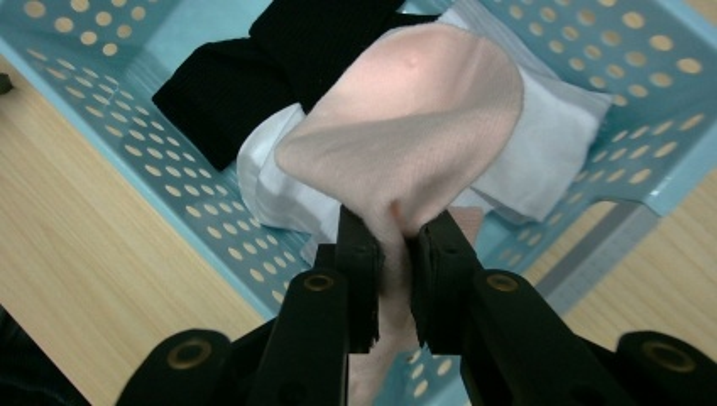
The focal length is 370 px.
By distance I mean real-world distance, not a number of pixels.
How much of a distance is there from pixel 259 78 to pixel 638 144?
0.21 metres

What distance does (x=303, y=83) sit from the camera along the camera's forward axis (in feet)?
0.72

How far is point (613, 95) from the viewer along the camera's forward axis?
0.656 ft

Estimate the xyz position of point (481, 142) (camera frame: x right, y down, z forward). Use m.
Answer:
(0.030, -0.015, 0.090)

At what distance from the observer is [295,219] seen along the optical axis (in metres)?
0.24

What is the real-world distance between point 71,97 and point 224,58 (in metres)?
0.09

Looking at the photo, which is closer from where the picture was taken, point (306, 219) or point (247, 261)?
point (247, 261)

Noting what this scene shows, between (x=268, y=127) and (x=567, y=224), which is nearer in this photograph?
(x=567, y=224)

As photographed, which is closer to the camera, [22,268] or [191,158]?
[191,158]

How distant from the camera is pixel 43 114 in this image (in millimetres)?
266

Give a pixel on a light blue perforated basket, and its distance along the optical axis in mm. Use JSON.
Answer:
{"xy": [119, 119], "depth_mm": 199}

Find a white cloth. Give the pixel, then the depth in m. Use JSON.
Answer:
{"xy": [541, 144], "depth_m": 0.203}

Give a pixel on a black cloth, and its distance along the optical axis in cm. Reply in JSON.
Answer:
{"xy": [254, 68], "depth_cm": 23.4}

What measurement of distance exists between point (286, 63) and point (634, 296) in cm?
25.5

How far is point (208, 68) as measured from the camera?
0.780 feet

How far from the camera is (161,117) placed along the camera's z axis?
245 mm

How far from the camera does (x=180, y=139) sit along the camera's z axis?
240 millimetres

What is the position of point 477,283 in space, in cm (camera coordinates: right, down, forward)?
(2.3, 1.6, 7.2)

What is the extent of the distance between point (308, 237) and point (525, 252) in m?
0.13

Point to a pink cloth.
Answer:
(415, 127)

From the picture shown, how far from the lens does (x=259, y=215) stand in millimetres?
228
